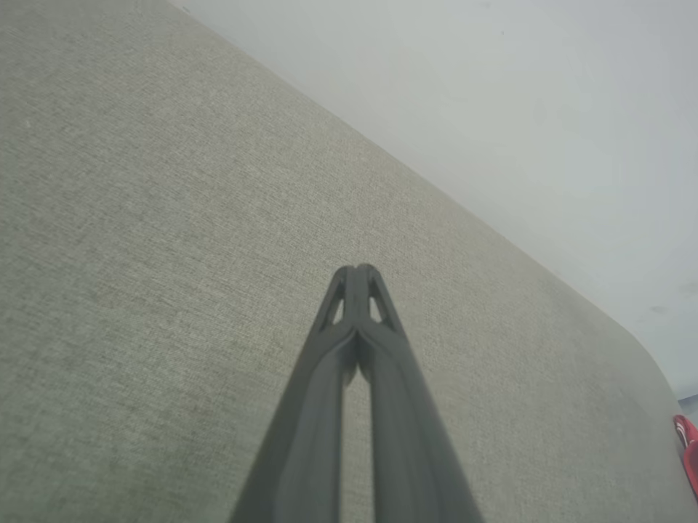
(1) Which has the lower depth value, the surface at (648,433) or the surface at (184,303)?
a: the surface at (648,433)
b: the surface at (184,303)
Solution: b: the surface at (184,303)
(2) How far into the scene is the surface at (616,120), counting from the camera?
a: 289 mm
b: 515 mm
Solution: b: 515 mm
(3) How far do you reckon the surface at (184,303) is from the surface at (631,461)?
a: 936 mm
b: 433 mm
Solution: b: 433 mm
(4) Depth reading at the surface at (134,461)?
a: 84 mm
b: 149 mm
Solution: b: 149 mm
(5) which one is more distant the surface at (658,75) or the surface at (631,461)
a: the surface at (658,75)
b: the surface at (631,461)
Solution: a: the surface at (658,75)
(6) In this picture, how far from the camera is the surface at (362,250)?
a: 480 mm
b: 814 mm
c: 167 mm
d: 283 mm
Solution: d: 283 mm
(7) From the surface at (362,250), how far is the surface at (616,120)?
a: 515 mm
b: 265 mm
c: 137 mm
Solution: a: 515 mm
